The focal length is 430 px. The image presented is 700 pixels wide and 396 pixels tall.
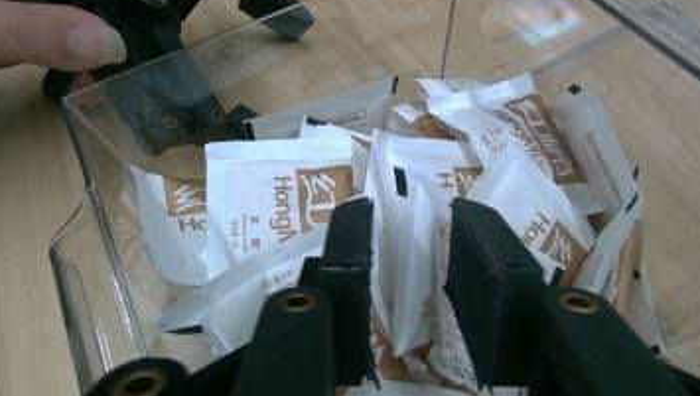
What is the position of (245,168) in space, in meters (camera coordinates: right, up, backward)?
(-0.035, 0.010, -0.146)

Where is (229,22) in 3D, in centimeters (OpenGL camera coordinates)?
(-8.1, 11.9, -29.7)

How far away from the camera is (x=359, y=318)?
7.5cm

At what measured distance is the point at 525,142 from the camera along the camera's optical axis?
154 millimetres

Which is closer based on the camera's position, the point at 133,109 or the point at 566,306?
the point at 566,306

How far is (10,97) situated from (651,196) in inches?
14.51

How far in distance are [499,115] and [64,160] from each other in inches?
9.05

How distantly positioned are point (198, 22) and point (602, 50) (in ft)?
0.86

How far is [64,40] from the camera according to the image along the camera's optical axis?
161mm

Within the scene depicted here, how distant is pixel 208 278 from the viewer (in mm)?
128

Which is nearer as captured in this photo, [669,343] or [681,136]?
[669,343]

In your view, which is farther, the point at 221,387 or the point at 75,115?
the point at 75,115

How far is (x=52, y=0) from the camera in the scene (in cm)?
17.9

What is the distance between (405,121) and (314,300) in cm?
12.4

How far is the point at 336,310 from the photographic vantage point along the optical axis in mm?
75

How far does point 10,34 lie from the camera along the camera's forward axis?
165mm

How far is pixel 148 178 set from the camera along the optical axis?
0.501ft

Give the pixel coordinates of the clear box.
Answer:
(105, 127)
